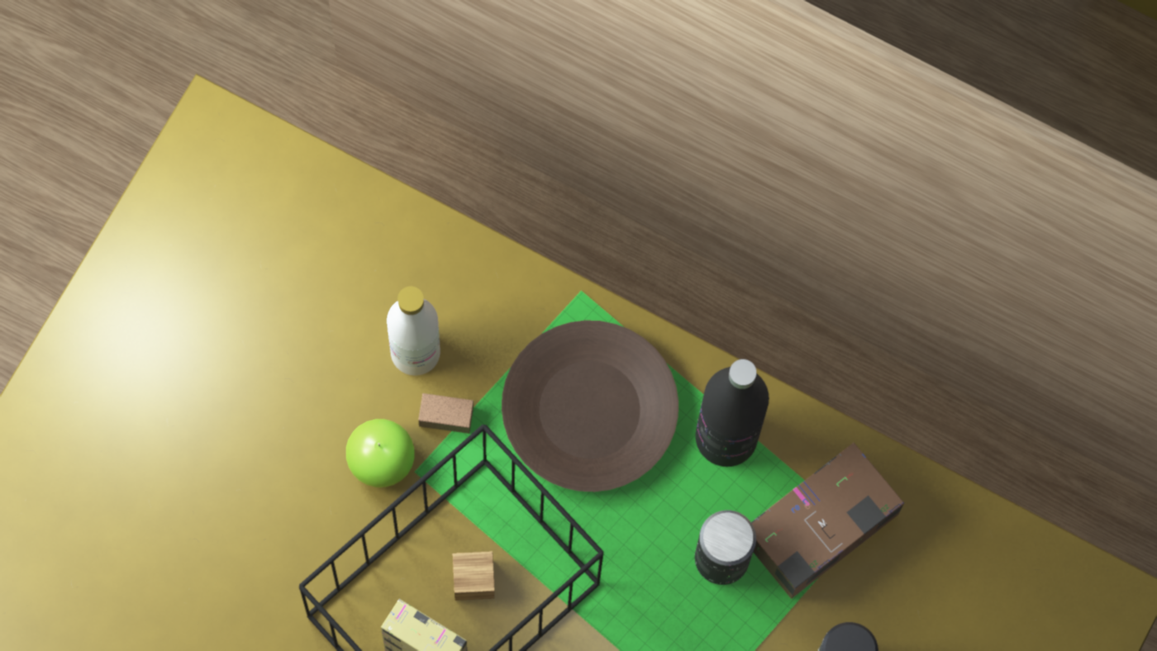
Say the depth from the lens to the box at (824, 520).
4.16 metres, roughly.

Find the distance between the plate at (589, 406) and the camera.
Somewhere near 4.25 metres.

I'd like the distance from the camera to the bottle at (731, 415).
Estimated at 4.04 metres.

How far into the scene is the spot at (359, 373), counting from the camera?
The depth is 4.27 metres.

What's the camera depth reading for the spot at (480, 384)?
Roughly 4.27 metres from the viewpoint.

